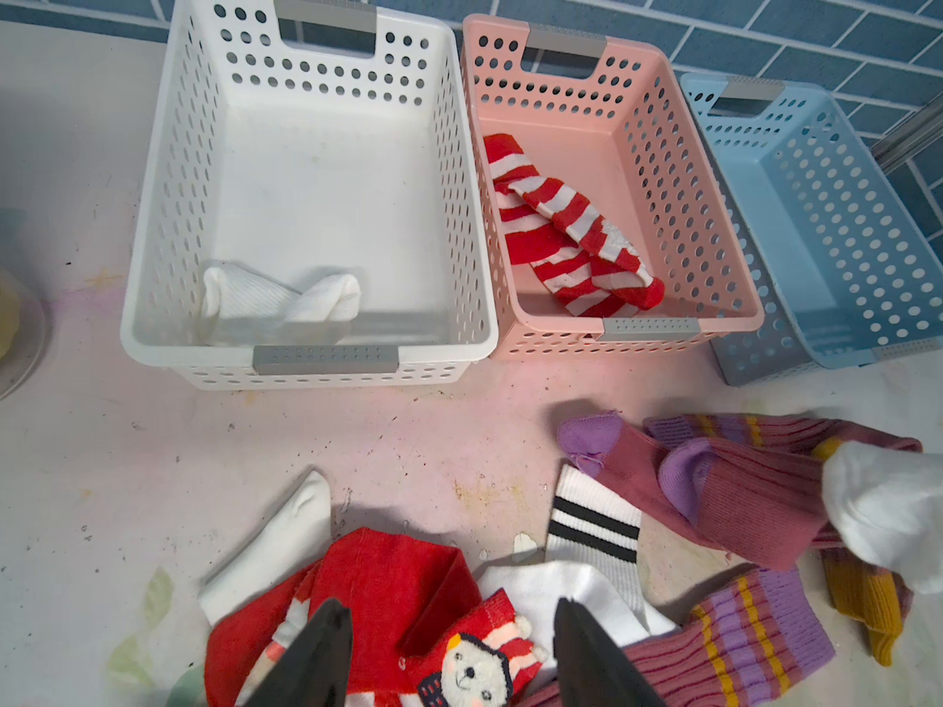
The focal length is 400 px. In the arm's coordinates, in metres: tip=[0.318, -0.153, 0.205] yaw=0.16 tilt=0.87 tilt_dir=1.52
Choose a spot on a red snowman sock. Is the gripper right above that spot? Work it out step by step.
Red snowman sock: pixel (390, 569)
Going straight down, the gripper lands at: (392, 567)
Gap right in the image ≈ -0.001 m
Gap up in the image ≈ -0.001 m
Image right, in the arm's axes = (cos(yaw), sin(yaw)) = (cos(0.16), sin(0.16)) = (0.987, 0.159)
Image up, in the arm's axes = (-sin(yaw), cos(yaw)) = (-0.159, 0.987)
Move = gap right × image right + gap up × image up = -0.001 × (0.987, 0.159) + (-0.001) × (-0.159, 0.987) = (-0.001, -0.001) m
Target = tip + move = (0.318, -0.153) + (-0.001, -0.001) = (0.317, -0.154) m
Length of the move = √((-0.001)² + (-0.001)²) = 0.001 m
Lined up (within 0.02 m)? 0.001 < 0.02, so yes
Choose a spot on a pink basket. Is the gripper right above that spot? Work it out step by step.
Pink basket: pixel (672, 183)
Going straight down, the gripper lands at: (392, 567)
Gap right in the image ≈ 0.252 m
Gap up in the image ≈ 0.316 m
Image right, in the arm's axes = (cos(yaw), sin(yaw)) = (cos(0.16), sin(0.16)) = (0.987, 0.159)
Image up, in the arm's axes = (-sin(yaw), cos(yaw)) = (-0.159, 0.987)
Move = gap right × image right + gap up × image up = 0.252 × (0.987, 0.159) + 0.316 × (-0.159, 0.987) = (0.198, 0.352) m
Target = tip + move = (0.318, -0.153) + (0.198, 0.352) = (0.516, 0.199) m
Length of the move = √(0.198² + 0.352²) = 0.404 m
Lined up (within 0.02 m)? 0.404 ≥ 0.02, so no
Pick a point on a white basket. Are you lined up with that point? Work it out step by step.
White basket: pixel (146, 244)
Going straight down, the gripper lands at: (392, 567)
Gap right in the image ≈ -0.153 m
Gap up in the image ≈ 0.162 m
Image right, in the arm's axes = (cos(yaw), sin(yaw)) = (cos(0.16), sin(0.16)) = (0.987, 0.159)
Image up, in the arm's axes = (-sin(yaw), cos(yaw)) = (-0.159, 0.987)
Move = gap right × image right + gap up × image up = -0.153 × (0.987, 0.159) + 0.162 × (-0.159, 0.987) = (-0.177, 0.136) m
Target = tip + move = (0.318, -0.153) + (-0.177, 0.136) = (0.141, -0.017) m
Length of the move = √((-0.177)² + 0.136²) = 0.223 m
Lined up (within 0.02 m)? 0.223 ≥ 0.02, so no
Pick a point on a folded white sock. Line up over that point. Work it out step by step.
Folded white sock: pixel (274, 299)
Going straight down, the gripper lands at: (392, 567)
Gap right in the image ≈ -0.096 m
Gap up in the image ≈ 0.175 m
Image right, in the arm's axes = (cos(yaw), sin(yaw)) = (cos(0.16), sin(0.16)) = (0.987, 0.159)
Image up, in the arm's axes = (-sin(yaw), cos(yaw)) = (-0.159, 0.987)
Move = gap right × image right + gap up × image up = -0.096 × (0.987, 0.159) + 0.175 × (-0.159, 0.987) = (-0.123, 0.157) m
Target = tip + move = (0.318, -0.153) + (-0.123, 0.157) = (0.195, 0.004) m
Length of the move = √((-0.123)² + 0.157²) = 0.199 m
Lined up before the move (within 0.02 m)? 0.199 ≥ 0.02, so no
